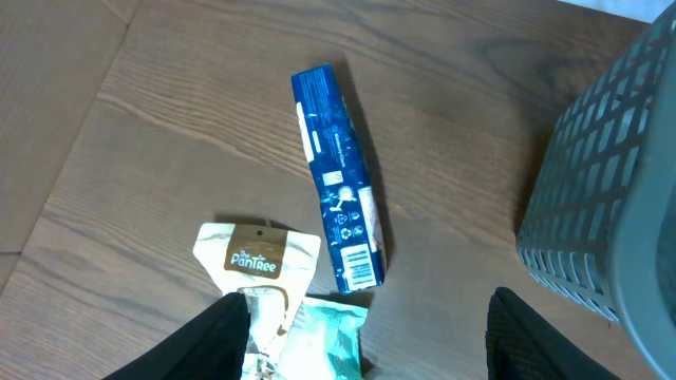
Prompt: Depth reading at the pale teal wipes packet at (320, 353), in cm? Number only.
Response: 39.5

Prompt: how long the blue packet at (334, 156) is, in cm? Number only.
Response: 26.3

Prompt: distance camera the blue packet at (334, 156)
Answer in cm. Number only.
Response: 40.2

